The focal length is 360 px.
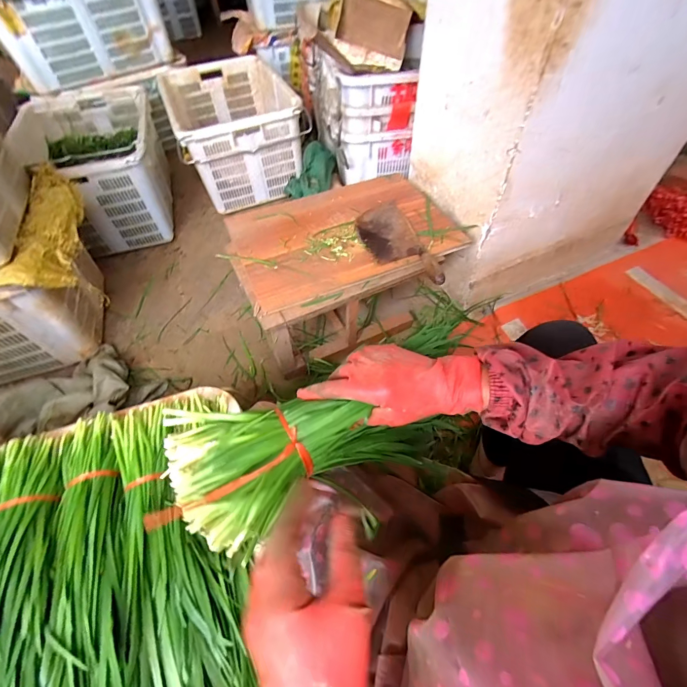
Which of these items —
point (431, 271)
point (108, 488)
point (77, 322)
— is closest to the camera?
point (108, 488)

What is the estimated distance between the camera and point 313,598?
22.0 cm

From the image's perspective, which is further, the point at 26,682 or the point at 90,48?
the point at 90,48

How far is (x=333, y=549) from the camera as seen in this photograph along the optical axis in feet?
0.816

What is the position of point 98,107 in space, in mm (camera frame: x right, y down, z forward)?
(-973, -938, 1411)

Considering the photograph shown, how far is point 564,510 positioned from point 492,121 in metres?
0.775

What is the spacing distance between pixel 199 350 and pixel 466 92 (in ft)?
3.131

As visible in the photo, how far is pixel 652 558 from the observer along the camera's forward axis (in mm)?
158

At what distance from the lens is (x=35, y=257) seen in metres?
0.819

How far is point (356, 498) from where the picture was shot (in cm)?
41.3

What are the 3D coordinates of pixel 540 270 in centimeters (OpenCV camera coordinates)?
(61.9, -23.0, 111.5)

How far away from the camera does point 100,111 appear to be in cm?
142.3

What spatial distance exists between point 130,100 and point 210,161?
1.723 feet

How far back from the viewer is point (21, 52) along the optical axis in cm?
128.7

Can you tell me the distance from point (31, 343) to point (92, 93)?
1.083 metres

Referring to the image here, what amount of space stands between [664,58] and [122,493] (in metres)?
1.265

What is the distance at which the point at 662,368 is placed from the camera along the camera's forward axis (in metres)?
0.305

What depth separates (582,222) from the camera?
3.375ft

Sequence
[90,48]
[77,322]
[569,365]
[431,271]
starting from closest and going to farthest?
[569,365]
[431,271]
[77,322]
[90,48]

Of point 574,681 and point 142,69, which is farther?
point 142,69

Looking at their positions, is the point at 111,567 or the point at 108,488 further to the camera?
the point at 108,488

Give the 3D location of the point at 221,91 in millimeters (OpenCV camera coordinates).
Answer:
(-542, -1114, 1573)

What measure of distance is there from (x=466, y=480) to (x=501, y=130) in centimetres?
68.8
